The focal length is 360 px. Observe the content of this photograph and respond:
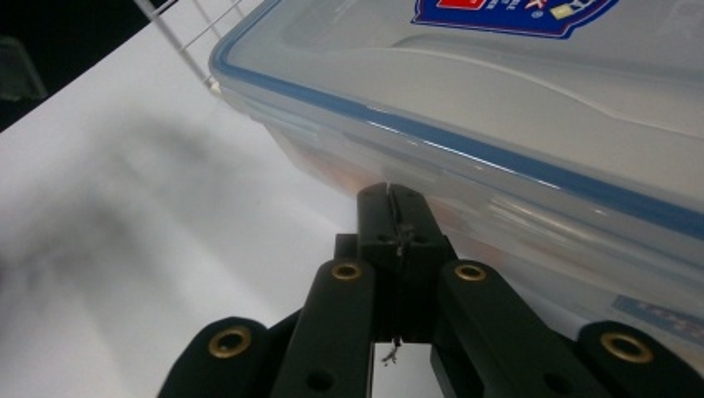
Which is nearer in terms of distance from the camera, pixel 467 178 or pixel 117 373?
pixel 467 178

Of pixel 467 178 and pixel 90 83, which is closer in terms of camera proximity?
pixel 467 178

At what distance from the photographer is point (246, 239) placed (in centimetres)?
18.9

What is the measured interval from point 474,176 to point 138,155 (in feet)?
0.865

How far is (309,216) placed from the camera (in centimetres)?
18.5

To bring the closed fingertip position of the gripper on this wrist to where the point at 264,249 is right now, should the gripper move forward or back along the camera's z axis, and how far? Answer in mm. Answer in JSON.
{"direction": "forward", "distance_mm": 69}

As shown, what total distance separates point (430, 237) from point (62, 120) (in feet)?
1.318

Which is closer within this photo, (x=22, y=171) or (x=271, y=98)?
(x=271, y=98)

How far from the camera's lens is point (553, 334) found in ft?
0.190

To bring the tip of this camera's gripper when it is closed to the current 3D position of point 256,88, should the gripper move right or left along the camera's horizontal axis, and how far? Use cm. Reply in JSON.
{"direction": "left", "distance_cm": 4.1}

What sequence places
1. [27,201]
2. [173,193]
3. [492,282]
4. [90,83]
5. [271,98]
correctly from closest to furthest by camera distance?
1. [492,282]
2. [271,98]
3. [173,193]
4. [27,201]
5. [90,83]

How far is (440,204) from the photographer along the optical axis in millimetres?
106

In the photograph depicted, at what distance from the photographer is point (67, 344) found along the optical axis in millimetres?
185

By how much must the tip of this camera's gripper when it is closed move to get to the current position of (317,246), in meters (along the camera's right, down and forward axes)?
(-0.025, 0.014, 0.060)

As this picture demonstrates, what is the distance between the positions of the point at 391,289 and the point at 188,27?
0.402m

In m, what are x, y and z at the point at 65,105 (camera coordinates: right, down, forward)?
(-0.287, -0.095, 0.359)

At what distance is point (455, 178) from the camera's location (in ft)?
0.285

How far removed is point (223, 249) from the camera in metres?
0.190

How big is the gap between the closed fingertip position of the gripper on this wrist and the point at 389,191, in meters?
0.011

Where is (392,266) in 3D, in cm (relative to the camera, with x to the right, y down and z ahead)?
(1.0, 1.5, 8.2)

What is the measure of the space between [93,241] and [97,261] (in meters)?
0.019

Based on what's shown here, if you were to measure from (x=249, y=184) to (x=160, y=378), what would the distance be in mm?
106

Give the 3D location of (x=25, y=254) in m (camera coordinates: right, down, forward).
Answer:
(-0.217, 0.037, 0.239)

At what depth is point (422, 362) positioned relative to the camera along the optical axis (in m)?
0.129

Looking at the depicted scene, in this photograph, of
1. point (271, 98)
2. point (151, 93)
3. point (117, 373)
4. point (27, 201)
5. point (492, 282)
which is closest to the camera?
point (492, 282)

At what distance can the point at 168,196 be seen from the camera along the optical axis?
0.750ft
